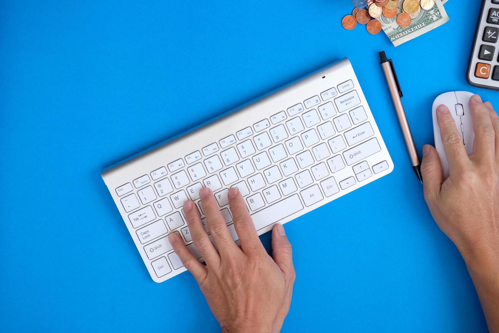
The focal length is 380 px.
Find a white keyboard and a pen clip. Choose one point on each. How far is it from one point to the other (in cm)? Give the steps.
White keyboard: at (256, 162), depth ≈ 38.8 cm
Pen clip: at (396, 78), depth ≈ 39.8 cm
Gap across the image ≈ 17.3 cm
Depth gap = 39.8 - 38.8 = 1.0 cm
Distance = √(gap across the image² + depth gap²) = √(17.3² + 1.0²) = 17.3 cm
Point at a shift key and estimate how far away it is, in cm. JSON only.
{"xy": [362, 151], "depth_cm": 38.8}
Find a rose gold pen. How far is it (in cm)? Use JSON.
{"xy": [401, 111], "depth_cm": 40.0}
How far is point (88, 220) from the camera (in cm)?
41.7
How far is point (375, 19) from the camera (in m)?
0.40
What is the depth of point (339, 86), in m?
0.38
